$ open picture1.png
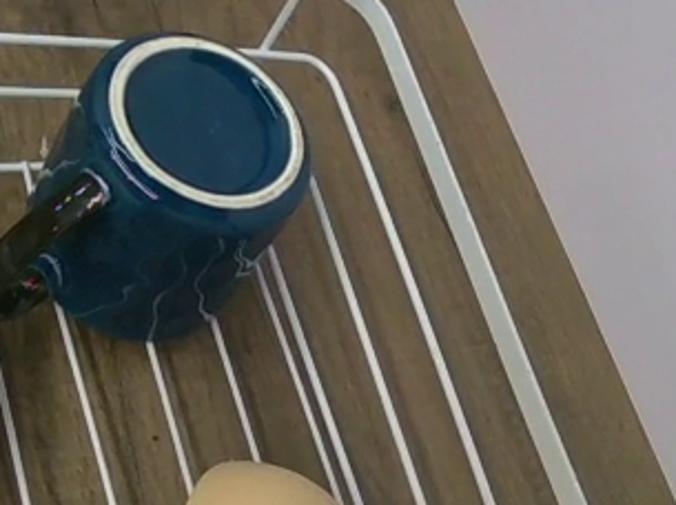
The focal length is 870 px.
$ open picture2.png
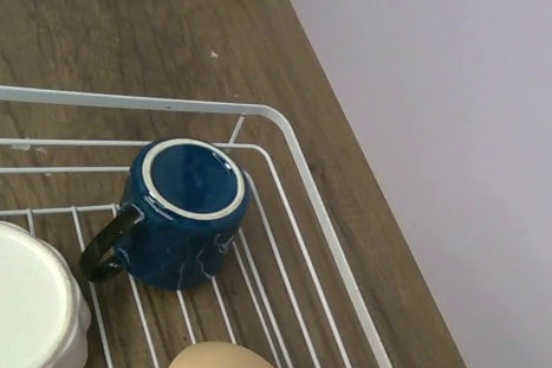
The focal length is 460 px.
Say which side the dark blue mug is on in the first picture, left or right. Left
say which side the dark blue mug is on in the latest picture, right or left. Left
